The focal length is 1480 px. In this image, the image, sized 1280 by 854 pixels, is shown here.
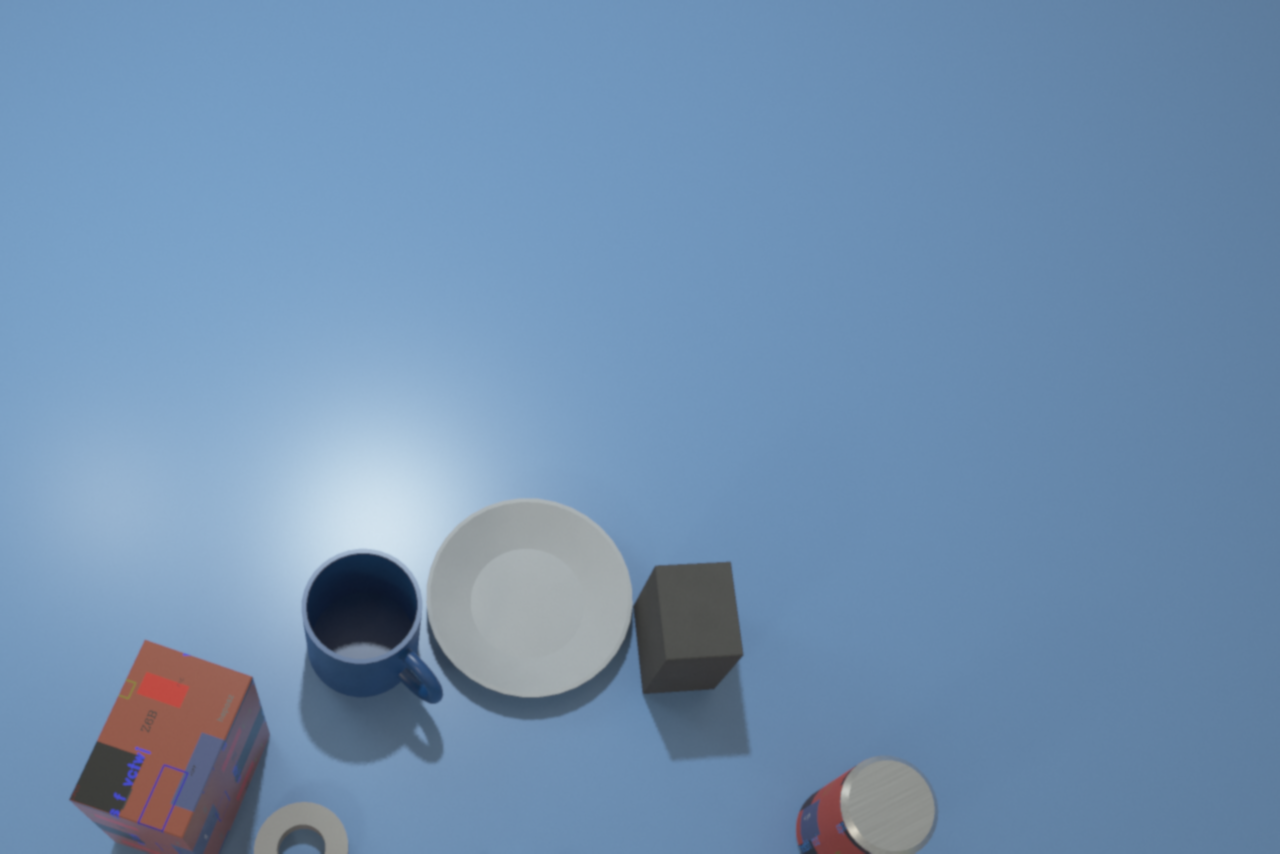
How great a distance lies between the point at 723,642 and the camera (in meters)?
1.008

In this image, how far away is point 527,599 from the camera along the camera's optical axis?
1.096m

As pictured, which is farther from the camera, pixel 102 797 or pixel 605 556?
pixel 605 556

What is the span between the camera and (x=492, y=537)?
1103 mm

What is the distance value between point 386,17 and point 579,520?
49.8cm

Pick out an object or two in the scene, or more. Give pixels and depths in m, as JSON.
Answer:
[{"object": "box", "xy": [174, 755], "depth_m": 0.856}, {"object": "mug", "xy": [366, 625], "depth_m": 1.069}]

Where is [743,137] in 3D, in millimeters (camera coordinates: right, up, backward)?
(91, 255, -1302)

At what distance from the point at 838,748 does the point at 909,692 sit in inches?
2.88

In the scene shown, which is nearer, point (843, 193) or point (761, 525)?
point (761, 525)

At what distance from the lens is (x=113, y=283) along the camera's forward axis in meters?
1.148

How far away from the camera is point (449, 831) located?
102.4 cm

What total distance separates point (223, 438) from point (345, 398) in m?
0.096

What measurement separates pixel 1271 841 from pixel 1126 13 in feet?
2.568

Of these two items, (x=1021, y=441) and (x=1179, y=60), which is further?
(x=1179, y=60)

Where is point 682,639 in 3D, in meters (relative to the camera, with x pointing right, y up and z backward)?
(0.029, -0.145, -1.004)

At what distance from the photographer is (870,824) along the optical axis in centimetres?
95.0

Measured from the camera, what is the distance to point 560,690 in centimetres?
105.3

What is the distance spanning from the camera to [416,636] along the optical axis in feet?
3.283
